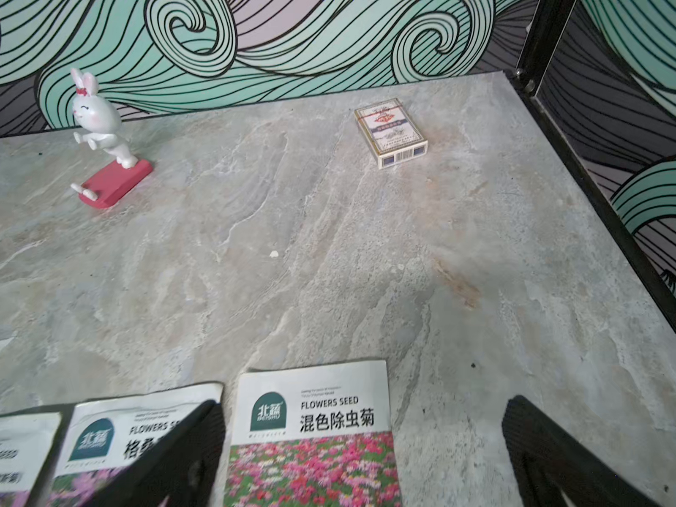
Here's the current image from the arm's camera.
Moving forward 3 cm along where it's aimed, does the hand stay short of the red-pink packet? Yes or no?
Answer: yes
to reach the red-pink packet do the jaws go right? Yes or no?
Answer: no
Looking at the wrist camera feed, what's the up/down separation between the red-pink packet and the gripper's pointing line (centimeters)?
Answer: 11.1 cm down
